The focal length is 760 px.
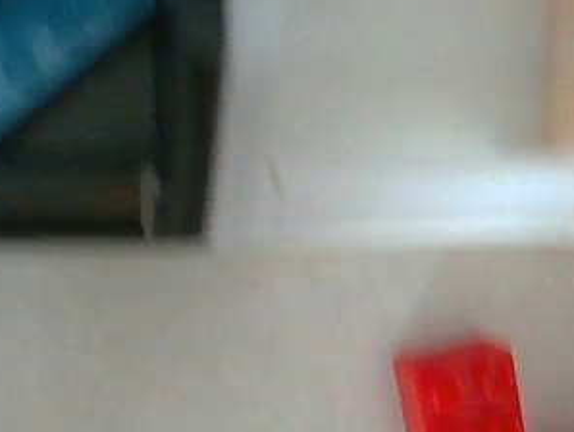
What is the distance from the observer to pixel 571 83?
0.754 feet

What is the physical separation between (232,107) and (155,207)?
0.036 m

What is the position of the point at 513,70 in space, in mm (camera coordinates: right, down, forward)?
(70, -45, 245)

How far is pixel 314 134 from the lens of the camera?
0.233m

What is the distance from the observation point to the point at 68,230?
0.616 ft

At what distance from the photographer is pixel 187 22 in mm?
149

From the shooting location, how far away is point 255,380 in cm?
23.3

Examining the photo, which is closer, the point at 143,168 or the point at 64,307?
the point at 143,168

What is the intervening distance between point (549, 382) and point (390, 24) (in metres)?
0.127

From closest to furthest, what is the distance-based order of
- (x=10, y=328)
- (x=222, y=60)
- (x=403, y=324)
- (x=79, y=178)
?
(x=222, y=60) < (x=79, y=178) < (x=10, y=328) < (x=403, y=324)

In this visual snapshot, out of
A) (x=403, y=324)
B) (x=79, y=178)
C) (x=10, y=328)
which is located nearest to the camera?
(x=79, y=178)

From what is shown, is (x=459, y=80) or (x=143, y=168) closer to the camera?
(x=143, y=168)

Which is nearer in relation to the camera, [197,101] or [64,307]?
[197,101]

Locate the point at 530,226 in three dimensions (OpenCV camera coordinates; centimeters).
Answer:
(6.6, 0.3, 21.2)

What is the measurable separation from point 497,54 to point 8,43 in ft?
0.476

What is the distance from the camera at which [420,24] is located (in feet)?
0.786

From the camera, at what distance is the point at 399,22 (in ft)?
0.781

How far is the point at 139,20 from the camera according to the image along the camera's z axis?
21.7 cm

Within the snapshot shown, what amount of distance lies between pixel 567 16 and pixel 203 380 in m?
0.153

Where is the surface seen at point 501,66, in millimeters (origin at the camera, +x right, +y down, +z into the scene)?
(66, -46, 245)

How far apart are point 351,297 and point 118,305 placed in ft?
0.237

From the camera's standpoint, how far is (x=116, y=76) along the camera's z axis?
218 mm

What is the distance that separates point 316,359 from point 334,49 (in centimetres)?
9.5
